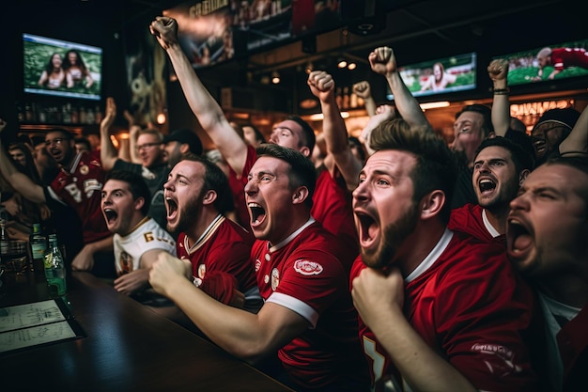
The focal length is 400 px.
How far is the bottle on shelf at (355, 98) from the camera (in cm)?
742.2
